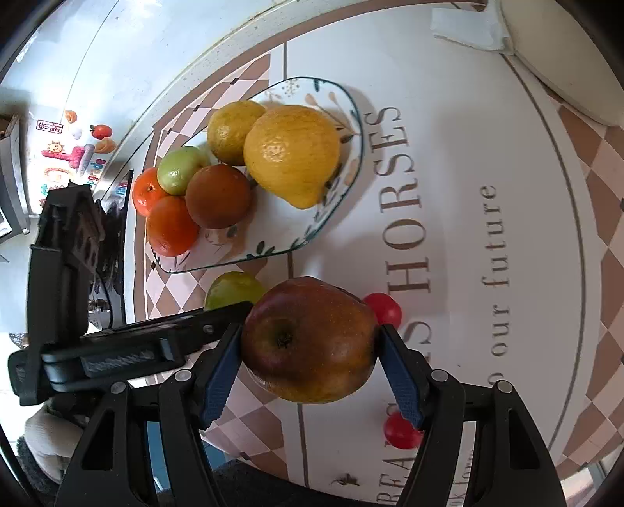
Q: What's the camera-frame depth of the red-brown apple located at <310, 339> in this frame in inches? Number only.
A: 3.3
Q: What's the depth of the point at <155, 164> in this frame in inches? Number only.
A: 13.2
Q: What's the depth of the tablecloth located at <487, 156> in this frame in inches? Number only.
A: 4.6
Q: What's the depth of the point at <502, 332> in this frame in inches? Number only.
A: 4.4
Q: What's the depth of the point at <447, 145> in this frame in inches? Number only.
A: 5.2
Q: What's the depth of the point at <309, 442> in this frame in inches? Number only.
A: 6.8
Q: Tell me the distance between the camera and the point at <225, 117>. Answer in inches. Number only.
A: 5.9
